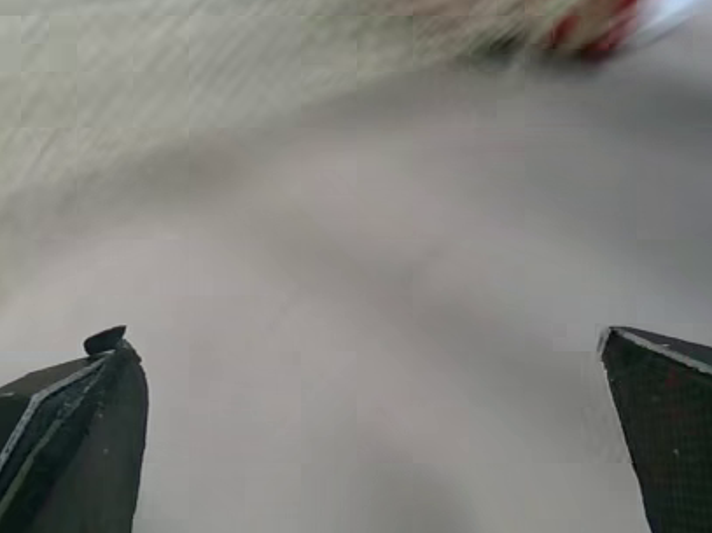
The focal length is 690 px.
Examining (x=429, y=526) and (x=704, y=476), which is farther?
(x=429, y=526)

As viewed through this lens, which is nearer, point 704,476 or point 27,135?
point 704,476

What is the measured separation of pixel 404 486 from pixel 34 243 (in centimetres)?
10.8

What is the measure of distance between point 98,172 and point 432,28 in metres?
0.188

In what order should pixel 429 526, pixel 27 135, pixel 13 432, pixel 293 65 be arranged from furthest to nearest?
pixel 293 65, pixel 27 135, pixel 429 526, pixel 13 432

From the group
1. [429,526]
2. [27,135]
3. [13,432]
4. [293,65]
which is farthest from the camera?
[293,65]

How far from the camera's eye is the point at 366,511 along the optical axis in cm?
12.9

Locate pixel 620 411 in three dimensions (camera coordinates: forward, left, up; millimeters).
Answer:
(101, -38, -21)

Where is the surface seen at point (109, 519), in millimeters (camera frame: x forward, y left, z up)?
(75, 28, -29)

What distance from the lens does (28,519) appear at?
5.7 cm

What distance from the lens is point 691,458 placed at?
0.265 ft

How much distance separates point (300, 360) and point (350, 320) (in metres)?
0.021

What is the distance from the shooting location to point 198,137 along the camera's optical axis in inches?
8.97

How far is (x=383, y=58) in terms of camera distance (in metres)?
0.299

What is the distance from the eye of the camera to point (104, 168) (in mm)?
202

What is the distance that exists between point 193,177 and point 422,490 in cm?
12.1

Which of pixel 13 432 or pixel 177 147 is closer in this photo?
pixel 13 432

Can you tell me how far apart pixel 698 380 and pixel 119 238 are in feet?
0.470

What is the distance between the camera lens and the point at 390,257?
0.199m

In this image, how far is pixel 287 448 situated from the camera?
13.6 cm

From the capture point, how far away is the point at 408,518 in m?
0.129

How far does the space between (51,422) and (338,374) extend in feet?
0.310

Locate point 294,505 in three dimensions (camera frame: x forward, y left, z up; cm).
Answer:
(12.6, 1.1, -4.5)
